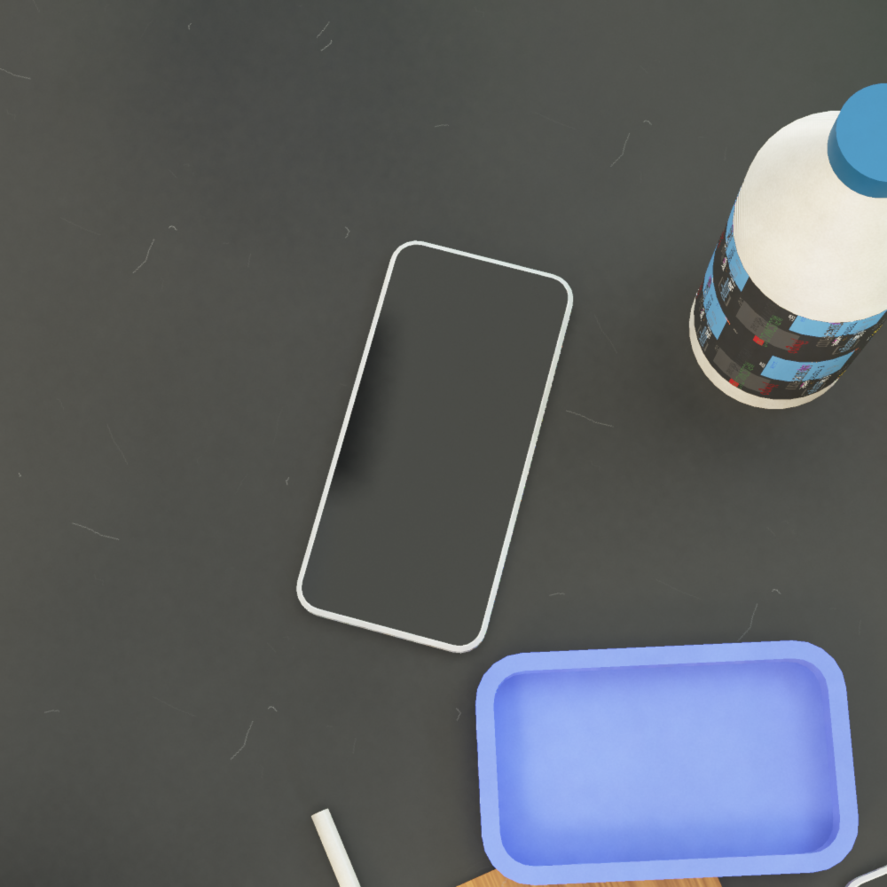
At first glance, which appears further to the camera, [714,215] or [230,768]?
[714,215]

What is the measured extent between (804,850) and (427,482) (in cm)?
19.5

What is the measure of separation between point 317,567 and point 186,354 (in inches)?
4.01

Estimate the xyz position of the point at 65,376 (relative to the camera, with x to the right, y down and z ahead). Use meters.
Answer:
(-0.149, -0.026, 0.691)

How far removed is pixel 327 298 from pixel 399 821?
20.5 centimetres

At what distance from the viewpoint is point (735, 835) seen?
0.643 metres

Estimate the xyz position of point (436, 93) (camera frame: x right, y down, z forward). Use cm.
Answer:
(-0.3, -14.3, 71.4)

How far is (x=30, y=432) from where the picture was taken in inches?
27.00

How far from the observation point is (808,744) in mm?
650

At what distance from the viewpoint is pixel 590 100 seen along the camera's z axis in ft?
2.339

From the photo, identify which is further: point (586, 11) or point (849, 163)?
point (586, 11)

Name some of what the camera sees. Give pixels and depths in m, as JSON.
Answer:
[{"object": "tray", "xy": [665, 763], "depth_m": 0.649}]

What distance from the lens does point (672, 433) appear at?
68.2cm

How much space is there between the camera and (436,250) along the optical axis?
0.691 meters

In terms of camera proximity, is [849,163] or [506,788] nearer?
[849,163]

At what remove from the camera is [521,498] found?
67.1 centimetres

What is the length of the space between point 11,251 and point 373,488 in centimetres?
17.7

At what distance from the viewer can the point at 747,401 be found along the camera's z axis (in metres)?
0.680
